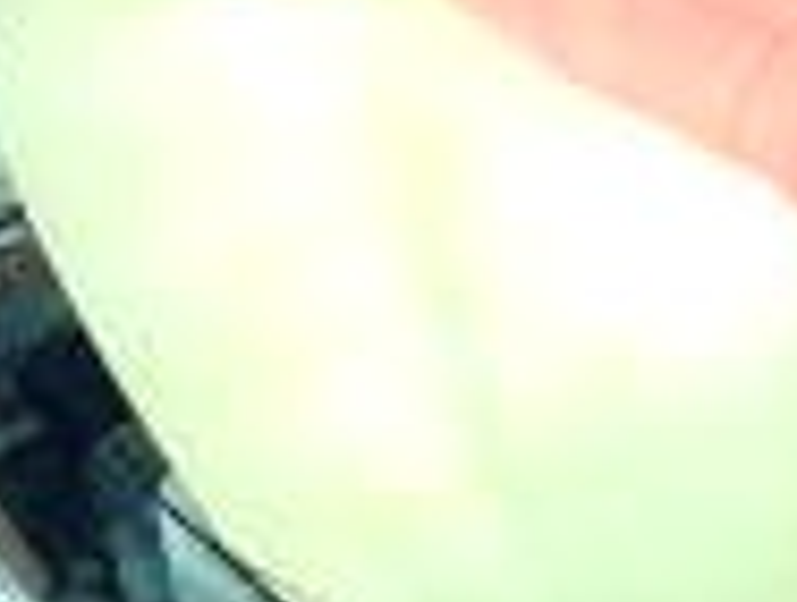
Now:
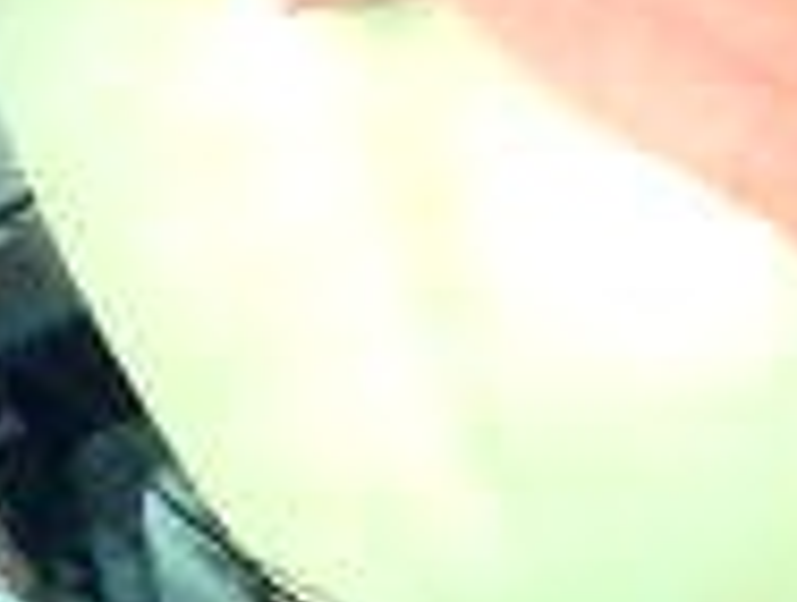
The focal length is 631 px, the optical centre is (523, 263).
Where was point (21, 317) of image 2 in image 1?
[29, 318]
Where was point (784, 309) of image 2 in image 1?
[792, 286]
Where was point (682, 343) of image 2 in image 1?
[678, 327]
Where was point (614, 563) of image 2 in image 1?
[613, 569]
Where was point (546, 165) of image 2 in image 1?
[521, 130]
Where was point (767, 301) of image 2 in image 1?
[773, 277]
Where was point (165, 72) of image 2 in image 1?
[133, 54]
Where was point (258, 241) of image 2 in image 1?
[231, 228]
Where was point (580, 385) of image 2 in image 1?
[569, 376]
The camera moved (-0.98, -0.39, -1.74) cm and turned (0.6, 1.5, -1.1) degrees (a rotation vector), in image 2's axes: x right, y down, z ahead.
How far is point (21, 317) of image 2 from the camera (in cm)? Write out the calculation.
Match in image 1: (29, 318)
Lens distortion: too large to triangulate
Depth by eye ≈ 89.7 cm
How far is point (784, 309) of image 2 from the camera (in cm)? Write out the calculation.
Match in image 1: (792, 286)
Lens distortion: too large to triangulate
Depth by eye ≈ 15.0 cm
